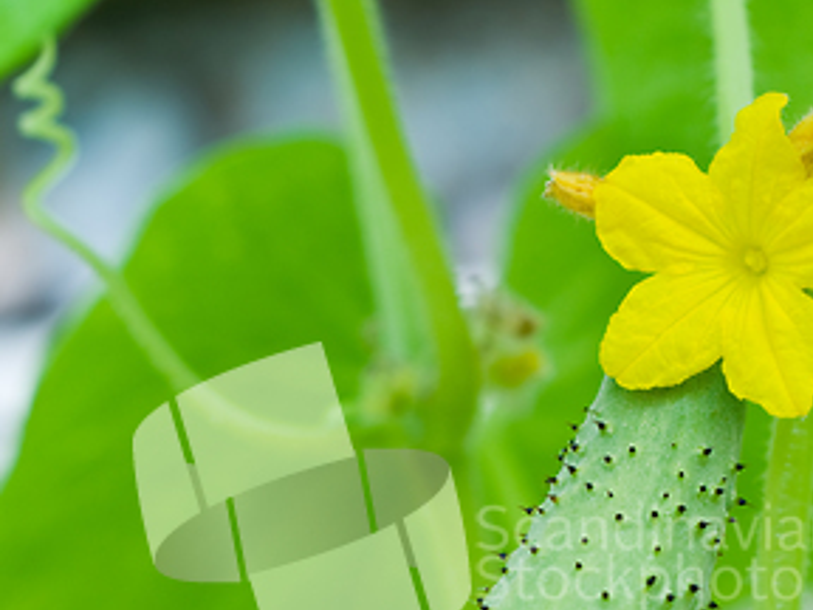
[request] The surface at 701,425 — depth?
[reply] Somewhere near 9.5 inches.
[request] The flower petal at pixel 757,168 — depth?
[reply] Somewhere near 9.2 inches.
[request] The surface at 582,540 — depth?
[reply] Somewhere near 9.2 inches.
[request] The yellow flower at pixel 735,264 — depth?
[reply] Somewhere near 9.4 inches.
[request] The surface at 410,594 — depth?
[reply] Somewhere near 13.1 inches.
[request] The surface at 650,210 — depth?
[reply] Somewhere near 9.3 inches.
